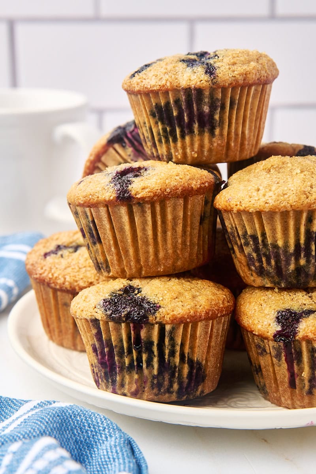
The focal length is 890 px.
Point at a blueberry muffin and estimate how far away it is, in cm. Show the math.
Pixel: (154, 336)
Endpoints: (79, 329), (224, 340)
Size in pixels = √((224 − 79)² + (340 − 329)²) = 145 px
Real size ≈ 6.1 cm
Distance = focal length × real size / size in pixels = 890 × 6.1 / 145 = 37.4 cm
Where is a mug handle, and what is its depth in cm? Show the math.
Pixel: (87, 144)
Endpoints: (56, 220), (81, 121)
Size in pixels = √((81 − 56)² + (220 − 121)²) = 102 px
Real size ≈ 6.4 cm
Distance = focal length × real size / size in pixels = 890 × 6.4 / 102 = 55.8 cm
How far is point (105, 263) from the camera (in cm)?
39.4
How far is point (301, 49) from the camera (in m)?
0.79
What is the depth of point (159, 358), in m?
0.37
